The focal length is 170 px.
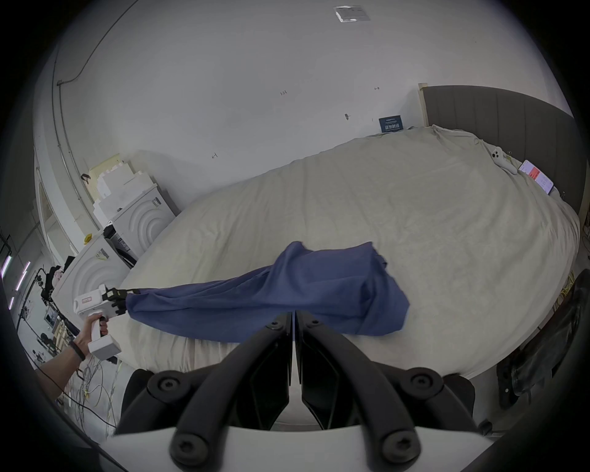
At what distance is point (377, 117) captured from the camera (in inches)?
36.52

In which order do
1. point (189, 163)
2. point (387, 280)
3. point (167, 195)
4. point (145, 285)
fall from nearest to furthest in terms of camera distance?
point (387, 280) < point (145, 285) < point (189, 163) < point (167, 195)

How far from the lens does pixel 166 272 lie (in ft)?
1.763

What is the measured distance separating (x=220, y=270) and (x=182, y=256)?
28.3 centimetres

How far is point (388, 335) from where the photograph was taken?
189 millimetres

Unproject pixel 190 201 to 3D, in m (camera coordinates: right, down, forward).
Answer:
(-0.950, -0.314, 1.383)

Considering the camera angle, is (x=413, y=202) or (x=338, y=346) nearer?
(x=338, y=346)

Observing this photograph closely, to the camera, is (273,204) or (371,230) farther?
(273,204)

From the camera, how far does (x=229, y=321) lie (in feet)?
0.953

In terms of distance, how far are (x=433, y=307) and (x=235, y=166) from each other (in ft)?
4.437

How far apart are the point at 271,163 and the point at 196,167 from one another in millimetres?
621

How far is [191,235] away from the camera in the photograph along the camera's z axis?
2.263 feet

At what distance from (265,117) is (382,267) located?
1169 millimetres

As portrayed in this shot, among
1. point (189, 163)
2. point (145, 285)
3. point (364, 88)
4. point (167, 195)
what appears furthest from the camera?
point (167, 195)

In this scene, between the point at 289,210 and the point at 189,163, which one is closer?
the point at 289,210

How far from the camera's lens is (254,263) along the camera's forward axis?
0.399 meters

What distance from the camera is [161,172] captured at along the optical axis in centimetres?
120.2

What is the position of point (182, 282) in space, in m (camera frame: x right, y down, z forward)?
(-0.340, 0.140, 0.446)

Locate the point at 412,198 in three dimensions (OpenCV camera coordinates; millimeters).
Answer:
(294, -97, 370)

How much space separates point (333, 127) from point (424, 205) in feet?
3.078

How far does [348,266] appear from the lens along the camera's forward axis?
10.65 inches

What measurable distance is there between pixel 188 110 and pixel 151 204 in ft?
2.582

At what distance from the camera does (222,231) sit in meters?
0.600
